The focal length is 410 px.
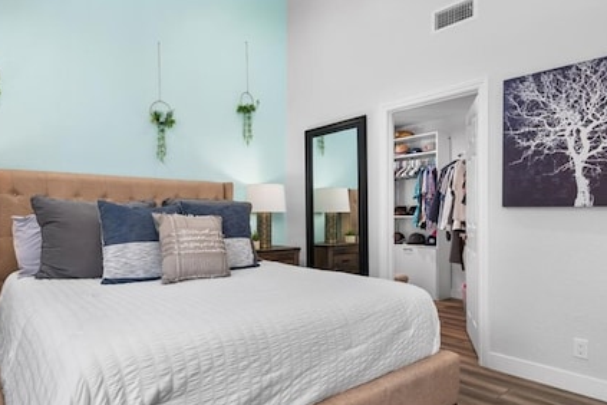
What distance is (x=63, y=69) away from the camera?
3.01 meters

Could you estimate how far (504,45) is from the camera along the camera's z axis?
116 inches

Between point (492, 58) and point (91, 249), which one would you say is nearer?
point (91, 249)

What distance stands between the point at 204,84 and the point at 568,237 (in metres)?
3.11

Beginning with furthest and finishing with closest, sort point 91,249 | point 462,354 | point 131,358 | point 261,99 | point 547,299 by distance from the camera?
point 261,99 > point 462,354 > point 547,299 > point 91,249 > point 131,358

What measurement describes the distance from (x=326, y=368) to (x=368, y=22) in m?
3.21

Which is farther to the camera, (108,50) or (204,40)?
(204,40)

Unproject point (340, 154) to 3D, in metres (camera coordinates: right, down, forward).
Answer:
(0.34, -0.46, 4.05)

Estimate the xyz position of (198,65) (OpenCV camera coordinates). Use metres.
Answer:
(-1.01, -1.29, 3.79)

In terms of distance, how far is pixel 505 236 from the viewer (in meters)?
2.96

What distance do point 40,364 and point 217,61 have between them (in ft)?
11.1

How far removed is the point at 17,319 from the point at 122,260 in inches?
26.5

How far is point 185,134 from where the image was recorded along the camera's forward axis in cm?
370

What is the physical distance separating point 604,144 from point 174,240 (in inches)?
98.4

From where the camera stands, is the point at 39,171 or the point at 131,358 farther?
the point at 39,171

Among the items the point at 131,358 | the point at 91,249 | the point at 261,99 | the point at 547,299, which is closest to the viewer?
the point at 131,358

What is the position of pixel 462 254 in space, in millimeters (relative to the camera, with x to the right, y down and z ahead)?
(1691, 574, 4655)

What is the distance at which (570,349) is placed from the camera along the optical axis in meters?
2.69

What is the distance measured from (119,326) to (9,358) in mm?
631

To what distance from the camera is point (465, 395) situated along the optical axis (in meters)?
2.54

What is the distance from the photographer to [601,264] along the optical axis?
2.57m

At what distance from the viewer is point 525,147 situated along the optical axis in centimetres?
283

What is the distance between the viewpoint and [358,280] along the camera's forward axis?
2.23 metres
